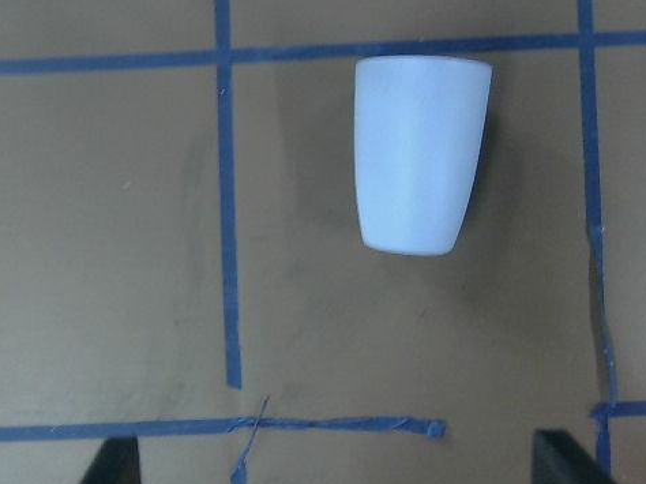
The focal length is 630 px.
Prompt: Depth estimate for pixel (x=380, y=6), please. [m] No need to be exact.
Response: Estimated at 0.41 meters.

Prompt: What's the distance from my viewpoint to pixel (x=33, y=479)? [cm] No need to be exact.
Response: 41 centimeters or so.

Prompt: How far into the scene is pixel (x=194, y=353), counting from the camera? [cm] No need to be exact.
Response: 41 centimeters from the camera.

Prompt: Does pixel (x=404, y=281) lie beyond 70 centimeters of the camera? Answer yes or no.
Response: No.

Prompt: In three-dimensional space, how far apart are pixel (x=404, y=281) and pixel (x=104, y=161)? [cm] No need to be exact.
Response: They're about 21 centimeters apart.

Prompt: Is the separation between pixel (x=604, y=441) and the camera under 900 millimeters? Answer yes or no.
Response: Yes.

